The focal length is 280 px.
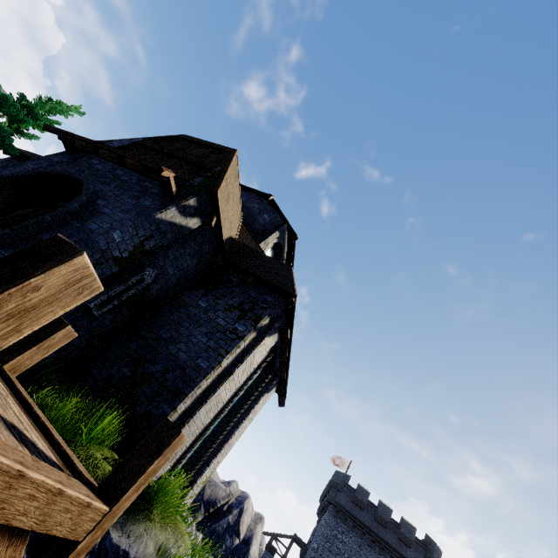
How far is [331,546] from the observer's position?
2842 centimetres

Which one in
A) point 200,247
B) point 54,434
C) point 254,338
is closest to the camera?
point 54,434

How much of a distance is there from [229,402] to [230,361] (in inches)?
79.6

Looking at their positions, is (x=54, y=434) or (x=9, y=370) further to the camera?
(x=9, y=370)

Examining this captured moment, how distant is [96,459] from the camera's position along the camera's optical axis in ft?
14.8

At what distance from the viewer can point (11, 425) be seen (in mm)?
2979

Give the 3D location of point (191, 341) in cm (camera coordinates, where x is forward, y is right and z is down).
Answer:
(796, -250, 178)

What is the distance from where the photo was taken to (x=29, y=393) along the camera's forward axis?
505cm

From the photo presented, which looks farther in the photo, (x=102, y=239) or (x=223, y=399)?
(x=223, y=399)

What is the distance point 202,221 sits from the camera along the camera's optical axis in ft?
28.4

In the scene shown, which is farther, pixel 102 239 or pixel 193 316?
pixel 193 316

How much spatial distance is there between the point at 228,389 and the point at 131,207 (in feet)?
18.8

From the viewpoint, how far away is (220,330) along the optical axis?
826cm

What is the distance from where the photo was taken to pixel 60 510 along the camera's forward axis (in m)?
2.51

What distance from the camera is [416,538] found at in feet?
94.2

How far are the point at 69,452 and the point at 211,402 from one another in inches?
163

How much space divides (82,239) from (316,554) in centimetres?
3671

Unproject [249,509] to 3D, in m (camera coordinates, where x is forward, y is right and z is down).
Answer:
(12.07, -1.26, 9.98)

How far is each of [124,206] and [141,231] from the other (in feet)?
3.71

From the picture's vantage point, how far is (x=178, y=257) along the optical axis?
8.73 metres

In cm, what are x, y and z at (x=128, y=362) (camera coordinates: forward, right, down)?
(742, -400, 221)

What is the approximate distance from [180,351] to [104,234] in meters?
3.54

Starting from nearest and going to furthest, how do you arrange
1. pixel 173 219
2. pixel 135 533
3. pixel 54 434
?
pixel 54 434
pixel 135 533
pixel 173 219
